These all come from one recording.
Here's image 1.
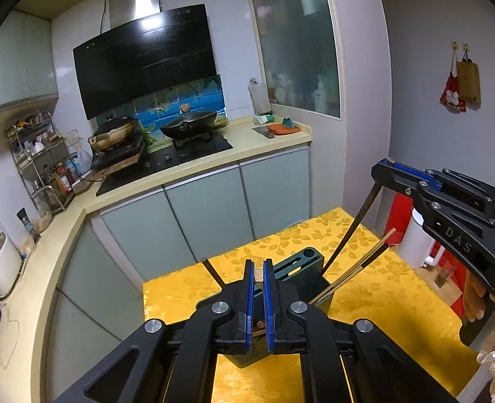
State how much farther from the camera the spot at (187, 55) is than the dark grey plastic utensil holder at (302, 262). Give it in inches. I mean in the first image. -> 26.8 inches more distance.
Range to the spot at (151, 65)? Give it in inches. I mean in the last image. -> 37.6 inches or so.
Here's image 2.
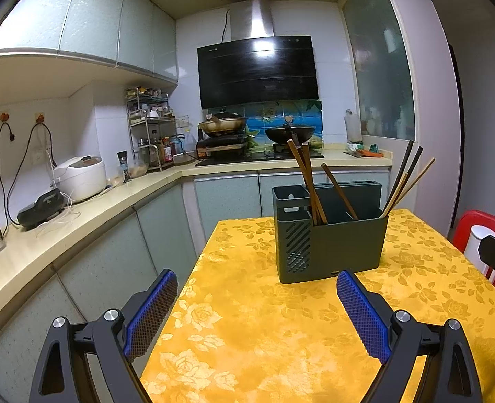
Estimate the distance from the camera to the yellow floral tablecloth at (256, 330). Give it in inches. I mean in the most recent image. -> 10.6 inches, roughly.
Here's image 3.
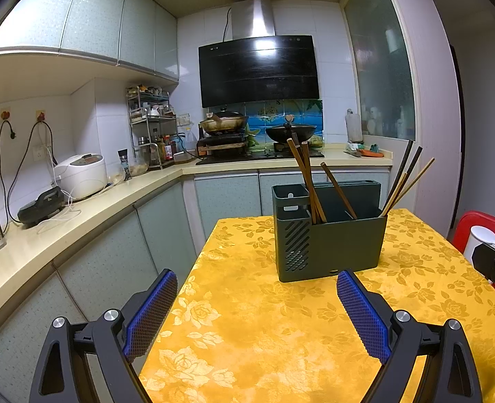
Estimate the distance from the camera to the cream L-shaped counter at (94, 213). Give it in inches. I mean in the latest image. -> Depth: 22.0 inches.
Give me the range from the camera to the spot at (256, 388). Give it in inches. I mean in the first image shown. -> That's 10.7 inches.
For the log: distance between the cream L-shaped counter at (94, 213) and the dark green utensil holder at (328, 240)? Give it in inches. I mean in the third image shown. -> Straight line: 26.5 inches.
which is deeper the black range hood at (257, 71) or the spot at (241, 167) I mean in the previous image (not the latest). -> My answer is the black range hood at (257, 71).
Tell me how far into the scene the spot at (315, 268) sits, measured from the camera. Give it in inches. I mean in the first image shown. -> The camera is 12.5 inches from the spot at (315, 268).
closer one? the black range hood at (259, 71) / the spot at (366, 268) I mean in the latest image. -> The spot at (366, 268), by the look of it.
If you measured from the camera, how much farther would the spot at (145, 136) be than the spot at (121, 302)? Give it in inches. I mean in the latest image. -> Around 27.0 inches deeper.
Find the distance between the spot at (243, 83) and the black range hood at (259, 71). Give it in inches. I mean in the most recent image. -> Around 5.8 inches.
